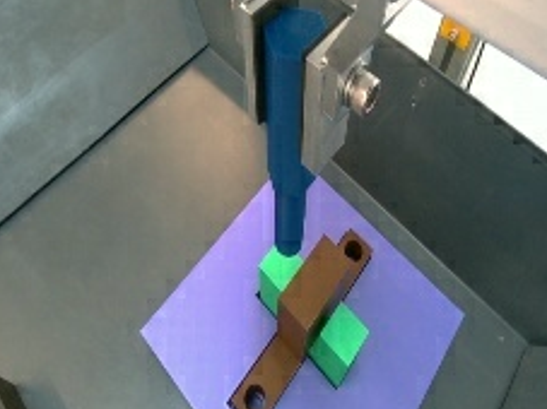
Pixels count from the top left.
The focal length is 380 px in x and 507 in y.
[request] I need the length of the green block. No need to be exact. Tell me briefly.
[reply] 0.06 m, roughly.
[request] Which is farther out, the lavender slab or the green block? Tell me briefly.
[reply] Farther: the lavender slab
[request] how far is it the green block near column 338, row 342 to the lavender slab near column 215, row 316
No need to be exact. Tell me briefly.
[reply] It comes to 0.13 m.
[request] Report the depth value at the board. No need to be exact. Tell me briefly.
[reply] That's 0.37 m.
